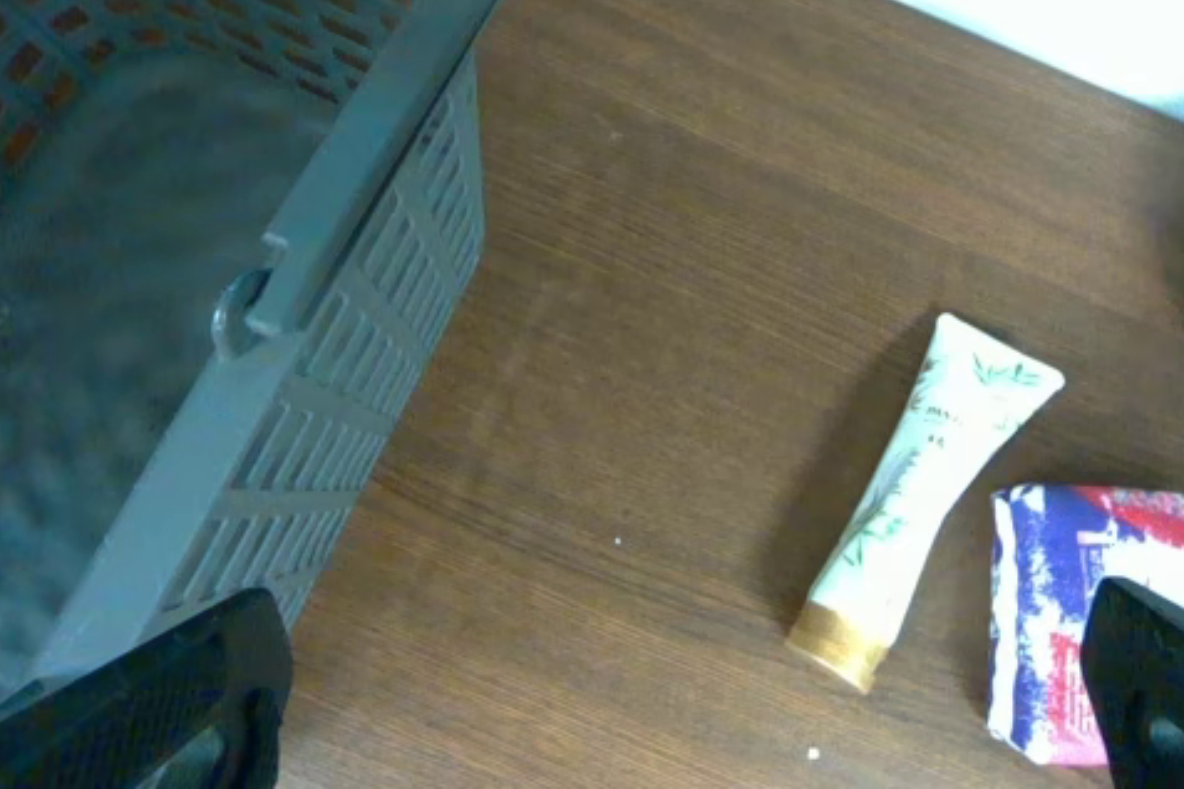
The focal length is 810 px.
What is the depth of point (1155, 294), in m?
0.510
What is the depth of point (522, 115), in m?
0.498
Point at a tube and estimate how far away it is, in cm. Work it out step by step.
Pixel: (984, 383)
Edges: (806, 657), (1004, 345)
Size in pixels = sqrt((1004 - 806)**2 + (657 - 345)**2) = 370 px
Real size ~ 20.9 cm
Distance from the camera = focal length * real size / size in pixels = 810 * 20.9 / 370 = 45.8 cm
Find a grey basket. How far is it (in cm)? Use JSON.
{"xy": [189, 145], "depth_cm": 46.2}
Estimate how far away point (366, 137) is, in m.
0.202
